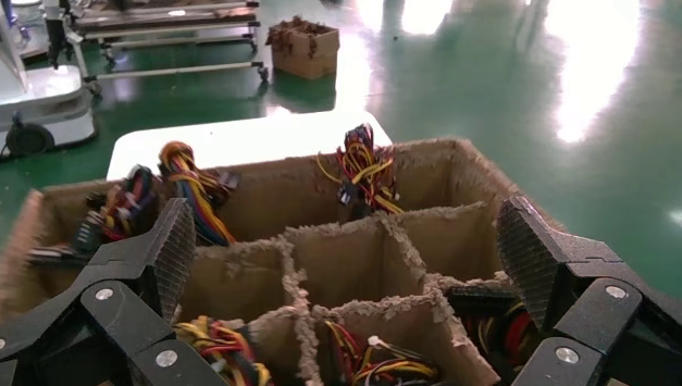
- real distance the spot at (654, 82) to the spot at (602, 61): 1.4 ft.
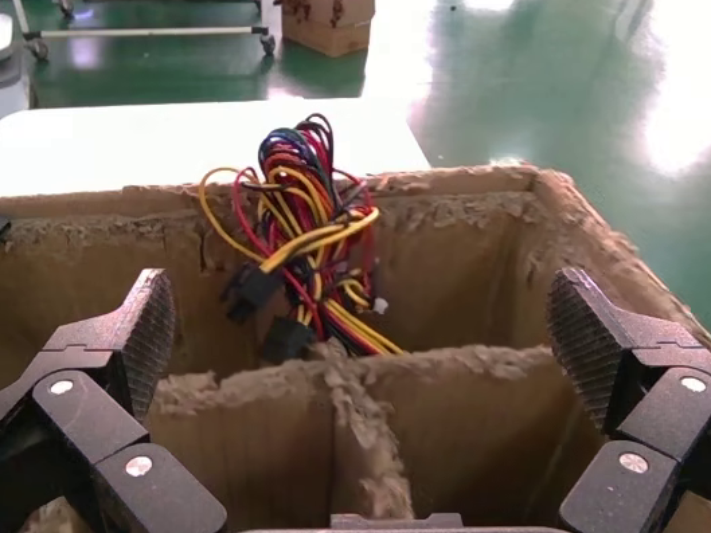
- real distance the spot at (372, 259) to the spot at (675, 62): 11.8 ft.
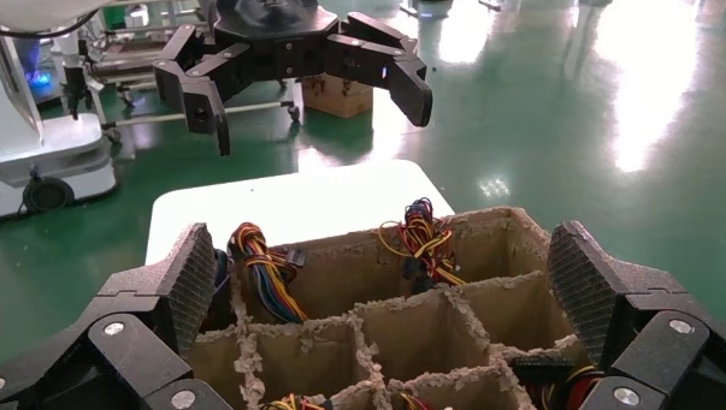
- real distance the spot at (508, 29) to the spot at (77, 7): 16.3 ft.
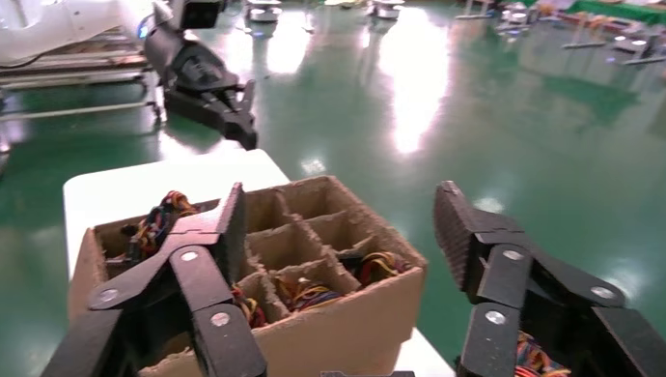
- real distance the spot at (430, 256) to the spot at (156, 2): 6.4 ft.
